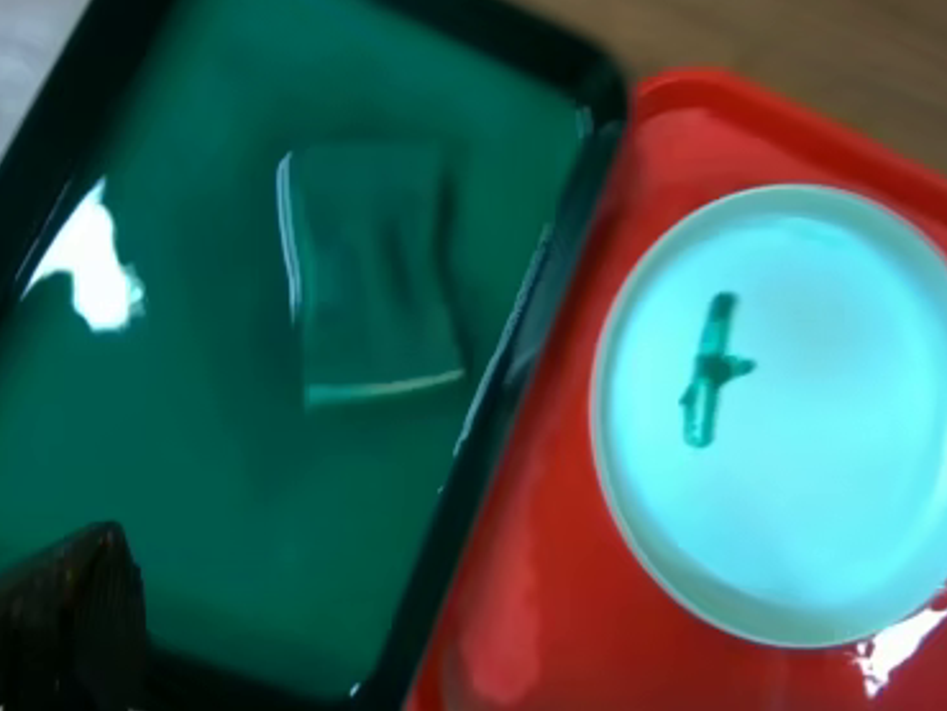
If the gripper swept sideways toward the green sponge, which of its sides, right or left, would the gripper reach last, as seen from the camera? Format: JSON
Answer: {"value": "left"}
With the camera held level facing south, which way from centre lies the dark green tray at (275, 39), west or east? Format: JSON
Answer: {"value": "east"}
